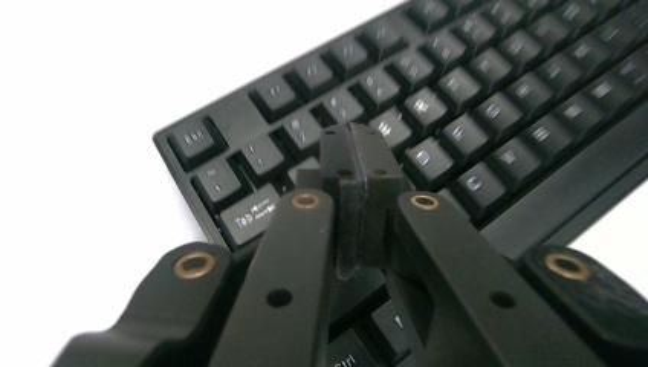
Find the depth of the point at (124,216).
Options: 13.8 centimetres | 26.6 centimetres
13.8 centimetres
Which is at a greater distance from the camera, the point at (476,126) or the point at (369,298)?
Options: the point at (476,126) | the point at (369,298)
the point at (476,126)
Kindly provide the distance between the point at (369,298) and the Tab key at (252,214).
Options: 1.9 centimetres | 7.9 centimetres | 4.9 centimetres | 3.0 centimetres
4.9 centimetres
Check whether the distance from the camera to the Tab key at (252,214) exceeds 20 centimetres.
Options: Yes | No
No
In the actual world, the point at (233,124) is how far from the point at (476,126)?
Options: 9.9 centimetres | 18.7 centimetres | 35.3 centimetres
9.9 centimetres
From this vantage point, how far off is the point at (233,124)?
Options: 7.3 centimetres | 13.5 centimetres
13.5 centimetres
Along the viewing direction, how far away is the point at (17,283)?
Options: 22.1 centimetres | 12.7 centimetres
12.7 centimetres
